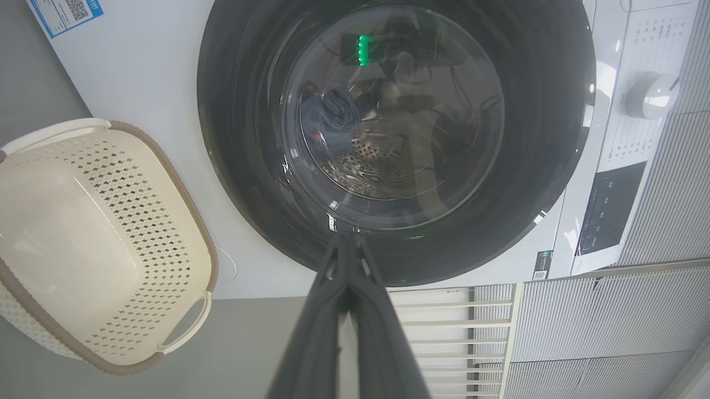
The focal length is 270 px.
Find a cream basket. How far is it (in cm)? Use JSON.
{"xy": [94, 238], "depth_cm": 40.7}
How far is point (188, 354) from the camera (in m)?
0.547
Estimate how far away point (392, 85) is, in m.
0.349
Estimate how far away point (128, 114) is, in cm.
38.7
